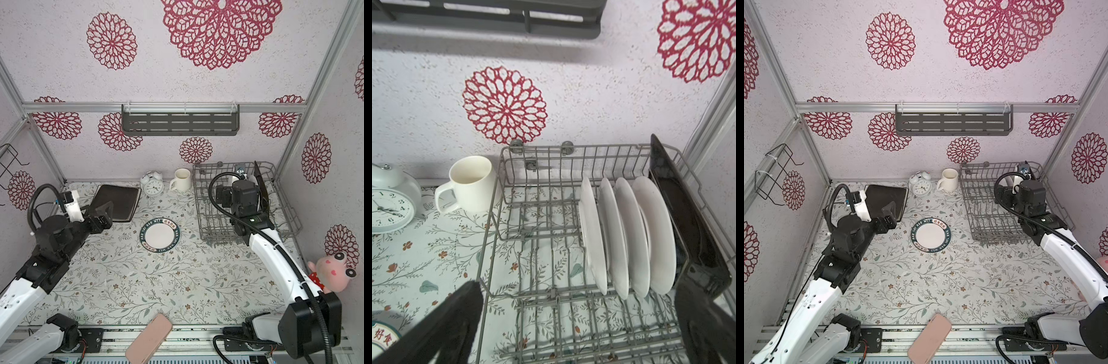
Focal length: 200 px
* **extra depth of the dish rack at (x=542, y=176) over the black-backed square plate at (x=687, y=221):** 315 mm
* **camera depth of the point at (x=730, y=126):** 400 mm
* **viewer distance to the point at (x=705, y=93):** 406 mm
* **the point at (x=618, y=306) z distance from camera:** 354 mm
